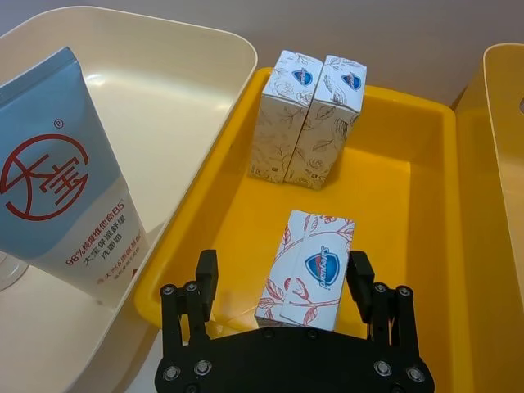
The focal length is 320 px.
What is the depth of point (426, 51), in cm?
28.4
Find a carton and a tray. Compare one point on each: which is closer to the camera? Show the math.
Carton: pixel (336, 108), depth ≈ 22.7 cm
Tray: pixel (391, 182), depth ≈ 31.7 cm
Comparison: 22.7 < 31.7
Answer: carton
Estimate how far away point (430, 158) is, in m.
0.282
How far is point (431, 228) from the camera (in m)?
0.235
